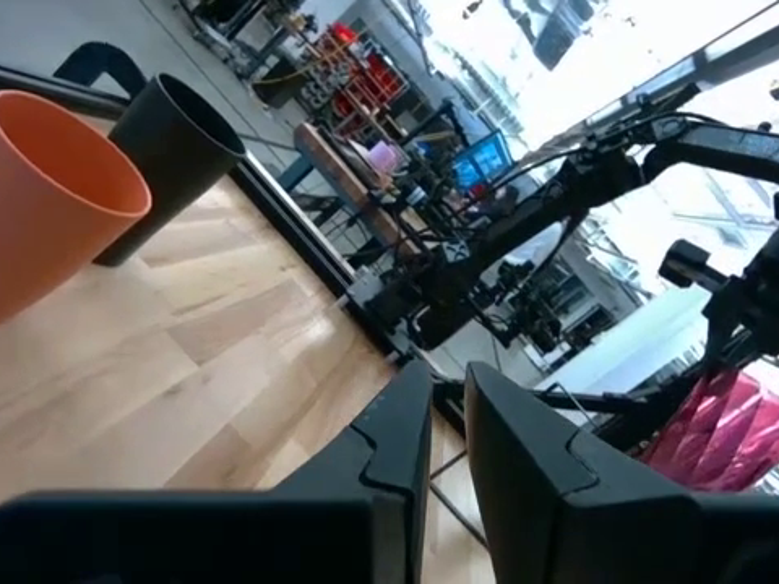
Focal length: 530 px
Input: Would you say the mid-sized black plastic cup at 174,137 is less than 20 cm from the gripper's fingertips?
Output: no
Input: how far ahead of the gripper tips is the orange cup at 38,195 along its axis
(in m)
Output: 0.123
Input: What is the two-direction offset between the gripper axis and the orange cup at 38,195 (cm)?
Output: left: 16.6, then up: 2.1
